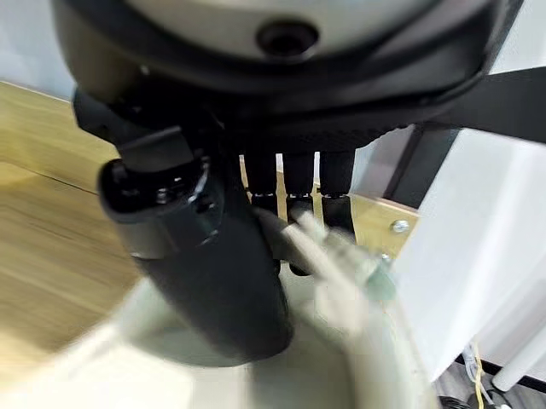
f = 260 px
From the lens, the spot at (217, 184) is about 0.060 meters away.
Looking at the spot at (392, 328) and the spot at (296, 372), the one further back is the spot at (296, 372).
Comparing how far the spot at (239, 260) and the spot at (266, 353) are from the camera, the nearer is the spot at (239, 260).
